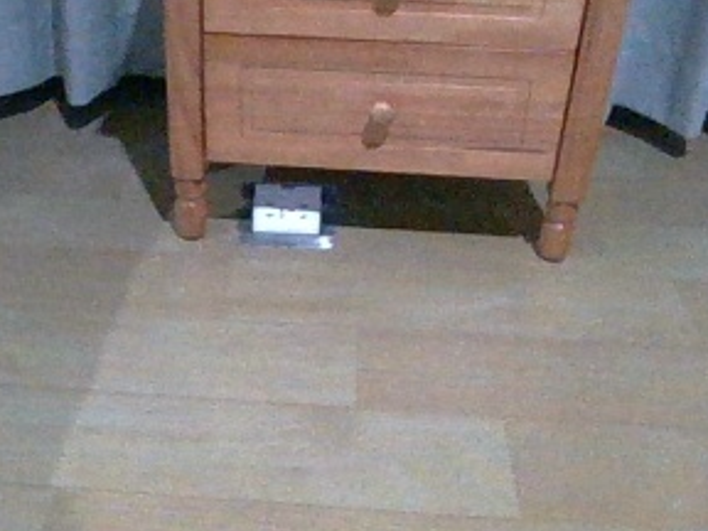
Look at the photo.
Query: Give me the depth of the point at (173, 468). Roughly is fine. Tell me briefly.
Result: The z-distance from the camera to the point at (173, 468) is 81 cm.
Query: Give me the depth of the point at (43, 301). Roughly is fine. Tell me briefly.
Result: The z-distance from the camera to the point at (43, 301) is 101 cm.
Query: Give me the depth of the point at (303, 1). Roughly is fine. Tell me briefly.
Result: The z-distance from the camera to the point at (303, 1) is 95 cm.
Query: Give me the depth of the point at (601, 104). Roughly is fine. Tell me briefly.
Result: The z-distance from the camera to the point at (601, 104) is 99 cm.
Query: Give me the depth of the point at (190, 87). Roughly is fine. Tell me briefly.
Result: The z-distance from the camera to the point at (190, 87) is 99 cm.
